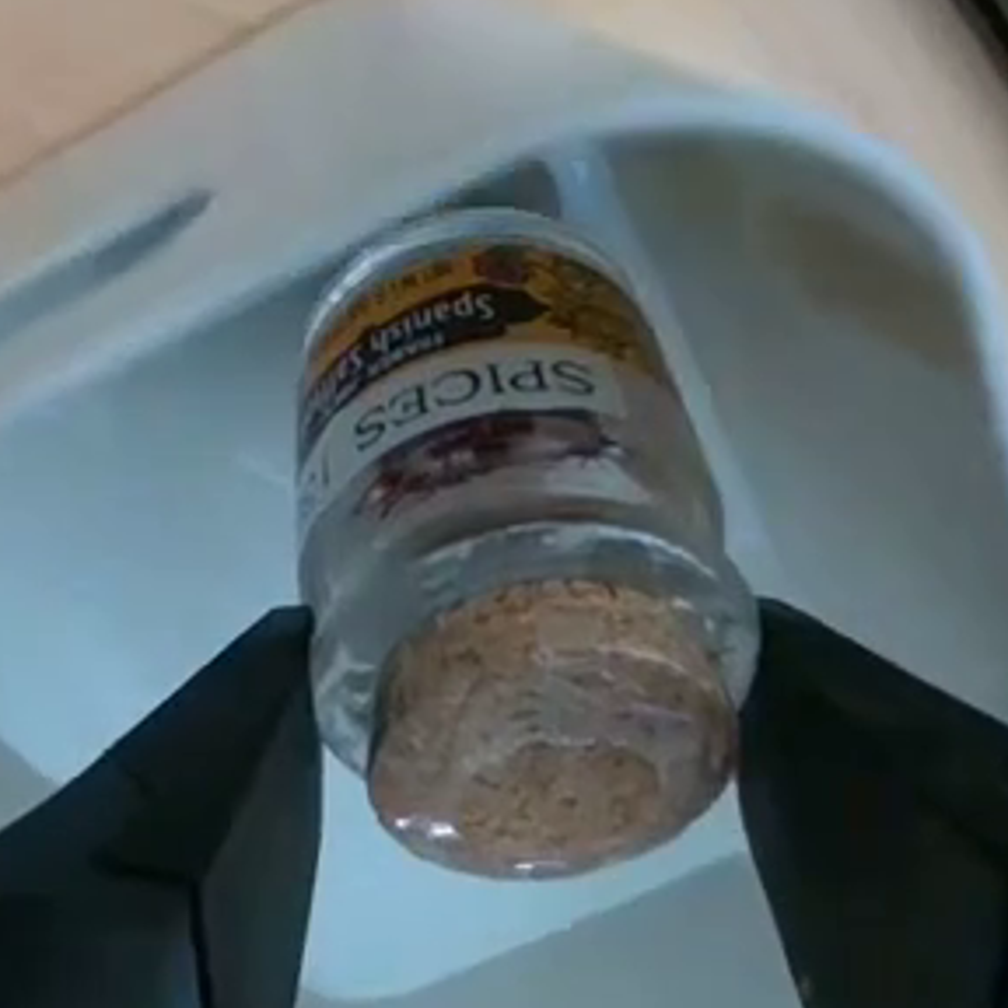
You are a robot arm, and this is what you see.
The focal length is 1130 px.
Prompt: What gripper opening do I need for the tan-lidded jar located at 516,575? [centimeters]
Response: I'd put it at 3.6 cm.

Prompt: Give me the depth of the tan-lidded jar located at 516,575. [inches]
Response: It's roughly 3.4 in from the lens.

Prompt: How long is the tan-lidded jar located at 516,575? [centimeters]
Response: Maybe 6.5 cm.

